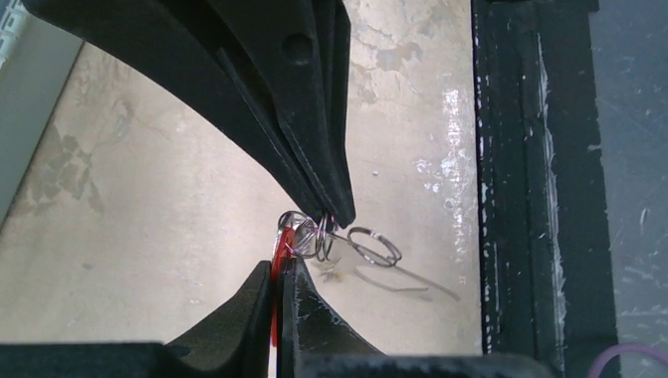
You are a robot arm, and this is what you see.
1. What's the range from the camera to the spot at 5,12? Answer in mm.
325 millimetres.
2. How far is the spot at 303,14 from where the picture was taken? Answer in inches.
3.7 inches.
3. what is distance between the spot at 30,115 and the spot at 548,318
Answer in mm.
515 millimetres.
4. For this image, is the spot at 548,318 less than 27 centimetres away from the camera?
No.
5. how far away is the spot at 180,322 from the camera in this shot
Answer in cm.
38.4 centimetres.
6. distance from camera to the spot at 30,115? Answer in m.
0.391 metres.
